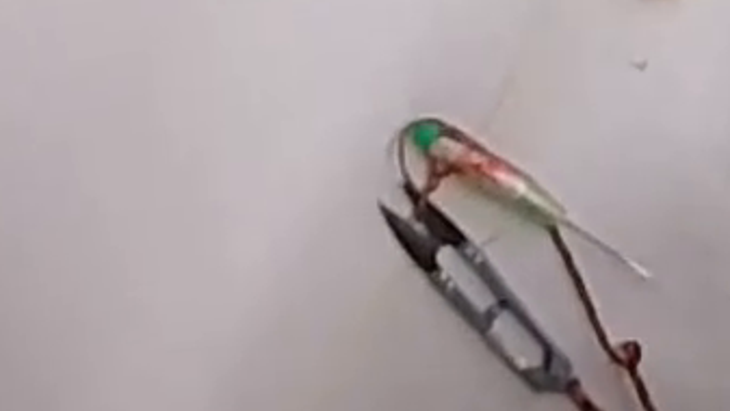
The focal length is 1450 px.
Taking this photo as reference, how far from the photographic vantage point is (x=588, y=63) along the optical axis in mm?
582

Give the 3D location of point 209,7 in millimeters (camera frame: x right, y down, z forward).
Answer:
(-65, -83, 608)

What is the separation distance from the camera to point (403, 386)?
1.997ft

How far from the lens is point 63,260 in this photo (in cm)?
64.3

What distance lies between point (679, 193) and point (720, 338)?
0.202 feet

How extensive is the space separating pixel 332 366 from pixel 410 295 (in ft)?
0.152

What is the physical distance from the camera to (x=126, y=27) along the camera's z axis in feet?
2.026

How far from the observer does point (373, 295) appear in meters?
0.609

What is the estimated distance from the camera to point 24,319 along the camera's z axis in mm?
648

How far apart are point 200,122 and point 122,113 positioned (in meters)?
0.035

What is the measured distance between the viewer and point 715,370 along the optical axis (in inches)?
23.34

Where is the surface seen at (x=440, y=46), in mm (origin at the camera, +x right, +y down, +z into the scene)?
(30, -64, 584)

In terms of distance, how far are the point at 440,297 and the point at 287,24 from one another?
0.426 ft

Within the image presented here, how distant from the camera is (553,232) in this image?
0.595 metres

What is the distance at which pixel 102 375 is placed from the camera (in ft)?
2.121

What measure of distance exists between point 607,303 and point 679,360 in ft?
0.121

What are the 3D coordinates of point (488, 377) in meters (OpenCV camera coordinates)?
(0.051, 0.071, 0.602)

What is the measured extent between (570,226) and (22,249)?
241 mm
